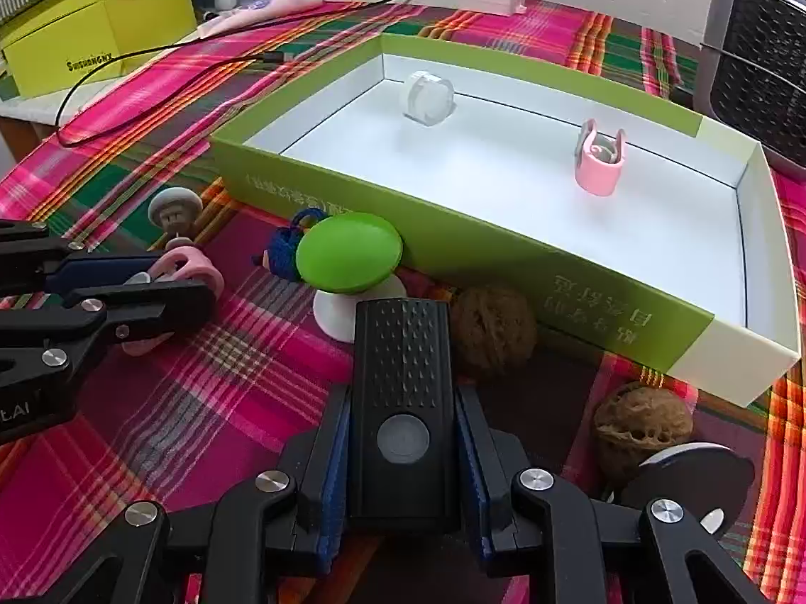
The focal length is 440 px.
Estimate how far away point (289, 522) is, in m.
0.071
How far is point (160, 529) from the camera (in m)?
0.060
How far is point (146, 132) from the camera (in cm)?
26.3
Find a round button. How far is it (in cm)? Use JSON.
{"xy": [402, 437], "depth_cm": 10.1}
